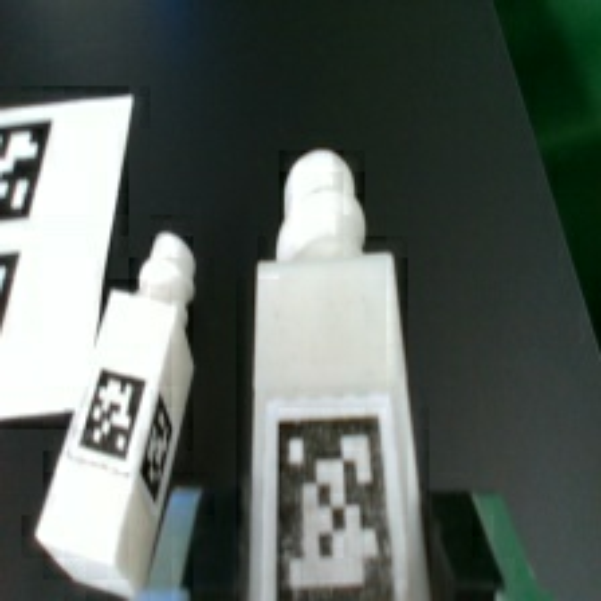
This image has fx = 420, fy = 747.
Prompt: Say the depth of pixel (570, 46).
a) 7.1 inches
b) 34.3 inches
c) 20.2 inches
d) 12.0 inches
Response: c)

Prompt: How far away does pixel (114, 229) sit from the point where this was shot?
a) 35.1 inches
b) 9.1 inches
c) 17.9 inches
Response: b)

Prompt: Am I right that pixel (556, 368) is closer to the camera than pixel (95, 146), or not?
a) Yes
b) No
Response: a)

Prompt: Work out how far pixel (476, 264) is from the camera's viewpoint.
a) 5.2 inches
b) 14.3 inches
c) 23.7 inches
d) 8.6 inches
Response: d)

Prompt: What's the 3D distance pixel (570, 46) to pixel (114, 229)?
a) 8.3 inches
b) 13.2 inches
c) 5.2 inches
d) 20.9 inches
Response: d)

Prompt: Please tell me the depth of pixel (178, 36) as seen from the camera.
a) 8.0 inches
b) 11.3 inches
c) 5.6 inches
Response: b)

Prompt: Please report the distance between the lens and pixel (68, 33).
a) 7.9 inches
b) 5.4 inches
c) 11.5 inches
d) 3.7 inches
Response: c)

